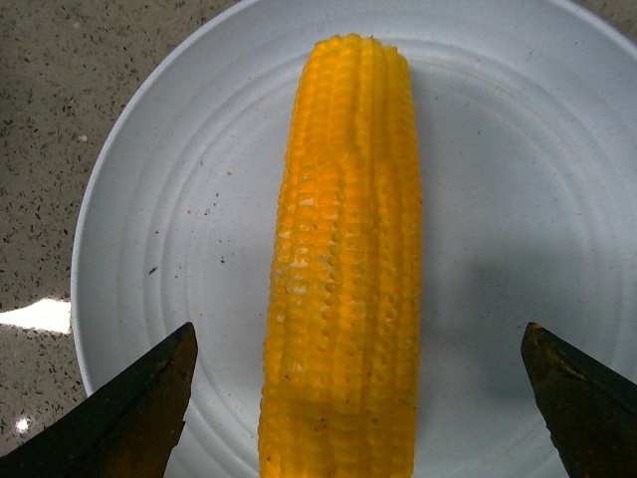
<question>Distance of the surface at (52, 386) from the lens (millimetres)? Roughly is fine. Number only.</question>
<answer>171</answer>
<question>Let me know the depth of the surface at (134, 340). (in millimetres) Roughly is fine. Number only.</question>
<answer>151</answer>
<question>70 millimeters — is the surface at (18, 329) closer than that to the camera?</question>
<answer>No</answer>
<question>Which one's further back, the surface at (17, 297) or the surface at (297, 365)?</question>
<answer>surface at (17, 297)</answer>
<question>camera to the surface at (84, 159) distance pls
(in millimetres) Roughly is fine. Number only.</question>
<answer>173</answer>
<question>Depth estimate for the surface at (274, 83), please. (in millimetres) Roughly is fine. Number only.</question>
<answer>154</answer>
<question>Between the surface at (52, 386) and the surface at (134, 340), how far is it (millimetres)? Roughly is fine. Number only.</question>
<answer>56</answer>
